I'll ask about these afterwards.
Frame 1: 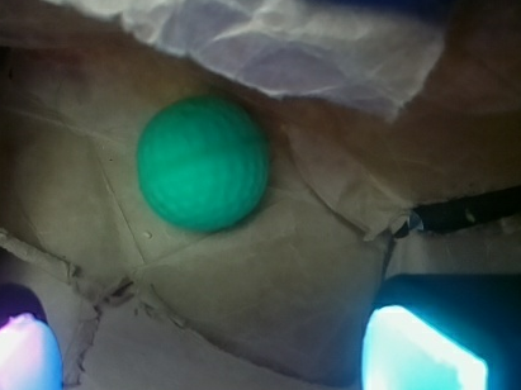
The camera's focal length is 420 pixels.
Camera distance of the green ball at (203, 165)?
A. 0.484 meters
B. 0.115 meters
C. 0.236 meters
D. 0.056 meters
B

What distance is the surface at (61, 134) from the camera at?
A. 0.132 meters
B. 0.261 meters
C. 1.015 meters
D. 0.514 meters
A

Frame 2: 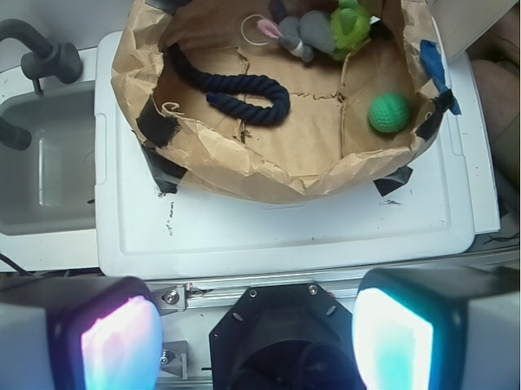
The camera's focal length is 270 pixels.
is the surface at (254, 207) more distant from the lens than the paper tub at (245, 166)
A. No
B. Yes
B

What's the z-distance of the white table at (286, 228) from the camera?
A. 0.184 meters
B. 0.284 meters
B

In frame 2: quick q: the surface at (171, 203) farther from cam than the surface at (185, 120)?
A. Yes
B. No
A

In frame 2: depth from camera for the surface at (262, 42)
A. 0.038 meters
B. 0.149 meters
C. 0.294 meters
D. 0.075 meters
C

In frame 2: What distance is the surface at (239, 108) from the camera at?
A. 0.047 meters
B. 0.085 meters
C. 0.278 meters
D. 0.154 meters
C

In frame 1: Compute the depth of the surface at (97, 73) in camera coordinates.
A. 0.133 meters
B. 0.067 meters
A

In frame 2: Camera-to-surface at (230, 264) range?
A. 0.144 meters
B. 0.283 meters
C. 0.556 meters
B

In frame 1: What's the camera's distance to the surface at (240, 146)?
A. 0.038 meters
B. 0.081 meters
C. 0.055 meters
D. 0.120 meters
D

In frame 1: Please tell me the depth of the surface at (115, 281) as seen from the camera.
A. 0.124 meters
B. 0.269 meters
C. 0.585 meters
A

